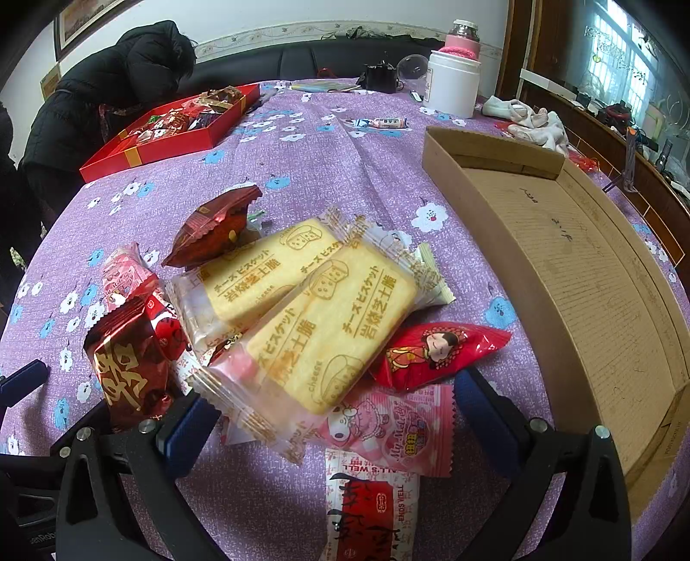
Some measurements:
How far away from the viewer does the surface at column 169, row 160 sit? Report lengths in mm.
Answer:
Roughly 242 millimetres
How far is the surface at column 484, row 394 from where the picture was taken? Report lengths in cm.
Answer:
Roughly 8.0 centimetres
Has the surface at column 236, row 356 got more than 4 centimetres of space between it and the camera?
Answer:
Yes
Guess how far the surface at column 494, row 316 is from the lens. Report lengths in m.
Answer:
Roughly 0.120 metres
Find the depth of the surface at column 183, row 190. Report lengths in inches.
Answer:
Roughly 8.0 inches
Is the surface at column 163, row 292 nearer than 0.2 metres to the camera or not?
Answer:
Yes
